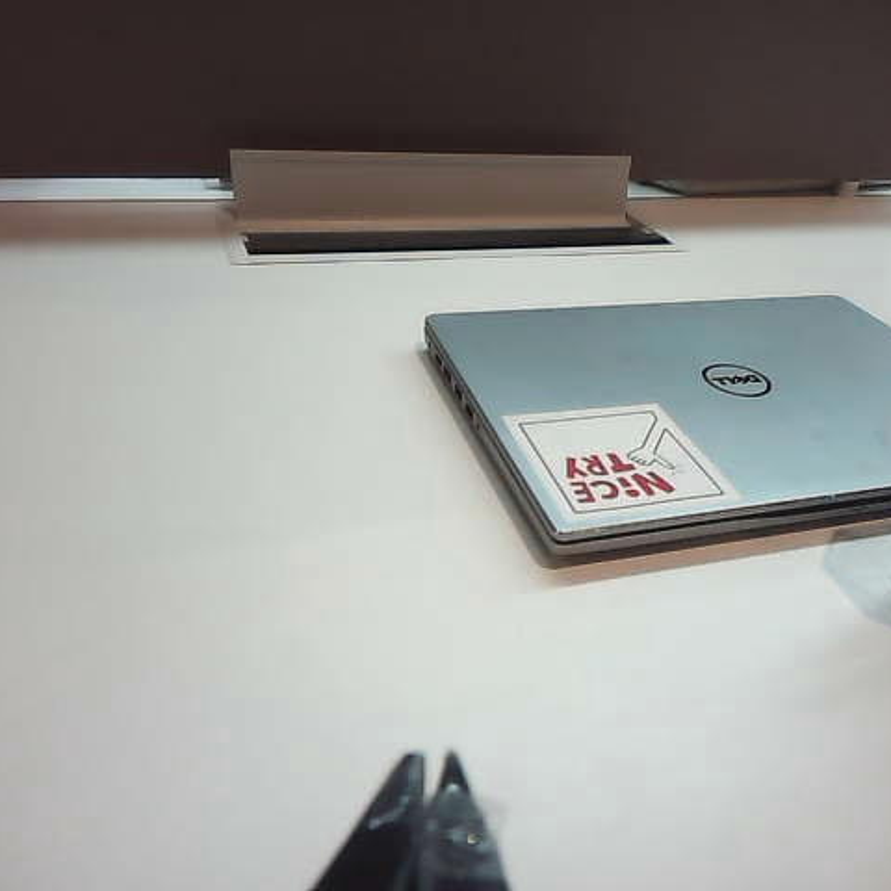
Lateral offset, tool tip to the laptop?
Maybe 79 millimeters right.
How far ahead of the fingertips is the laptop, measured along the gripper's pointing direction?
Still 330 millimeters.
